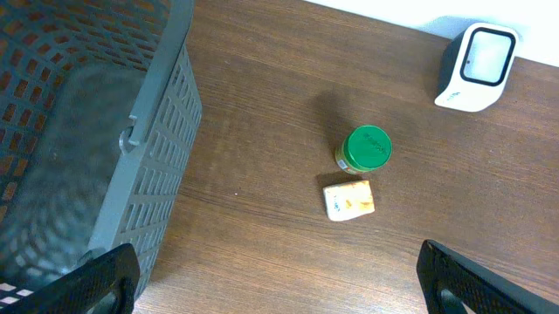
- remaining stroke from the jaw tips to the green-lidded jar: 311 mm
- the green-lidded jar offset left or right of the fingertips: Right by 123 mm
